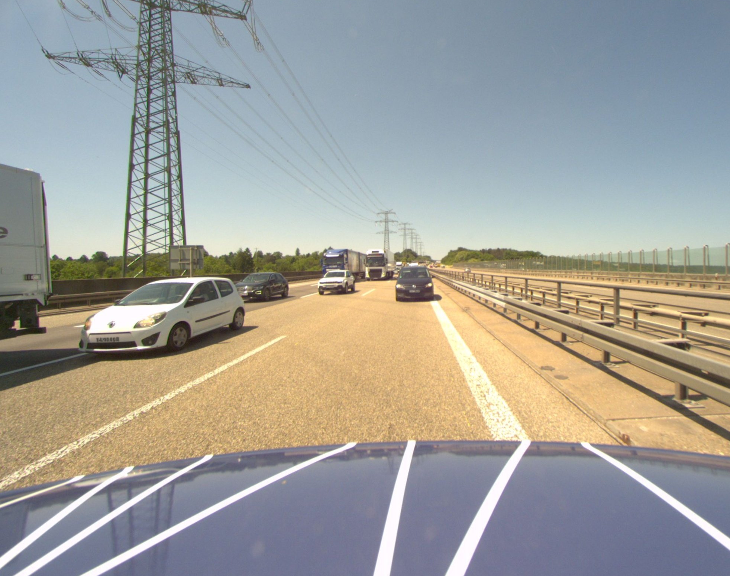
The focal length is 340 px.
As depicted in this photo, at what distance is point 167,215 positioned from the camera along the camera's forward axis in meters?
56.3

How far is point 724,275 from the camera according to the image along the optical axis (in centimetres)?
2264

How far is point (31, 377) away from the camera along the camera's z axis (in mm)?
6770

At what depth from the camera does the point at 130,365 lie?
7.15 metres

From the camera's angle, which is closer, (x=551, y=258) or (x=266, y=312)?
(x=266, y=312)

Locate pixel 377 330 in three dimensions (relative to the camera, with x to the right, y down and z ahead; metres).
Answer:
(0.40, 1.14, 9.33)

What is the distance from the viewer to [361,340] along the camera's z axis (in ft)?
26.2

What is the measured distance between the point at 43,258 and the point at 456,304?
1197cm

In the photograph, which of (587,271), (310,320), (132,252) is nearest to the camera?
(310,320)

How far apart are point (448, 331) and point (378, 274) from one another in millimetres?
33068

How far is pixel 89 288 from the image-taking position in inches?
762

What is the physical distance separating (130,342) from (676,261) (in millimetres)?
39713

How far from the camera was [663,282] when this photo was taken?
90.6 ft

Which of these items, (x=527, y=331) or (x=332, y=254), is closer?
(x=527, y=331)

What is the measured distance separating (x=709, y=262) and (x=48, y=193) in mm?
38136

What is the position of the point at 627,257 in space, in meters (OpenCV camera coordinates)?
(30.74, -3.49, 35.35)

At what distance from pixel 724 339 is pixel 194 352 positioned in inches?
397

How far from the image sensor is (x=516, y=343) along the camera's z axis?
6505 mm

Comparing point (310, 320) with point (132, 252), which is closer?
point (310, 320)

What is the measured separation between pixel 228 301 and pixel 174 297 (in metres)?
1.22

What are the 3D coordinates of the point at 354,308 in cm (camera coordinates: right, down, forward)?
(-30, 84, 1437)

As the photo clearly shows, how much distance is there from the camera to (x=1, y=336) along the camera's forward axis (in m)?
7.54

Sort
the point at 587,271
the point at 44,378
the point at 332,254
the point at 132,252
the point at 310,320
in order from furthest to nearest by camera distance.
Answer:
the point at 132,252 → the point at 587,271 → the point at 332,254 → the point at 310,320 → the point at 44,378
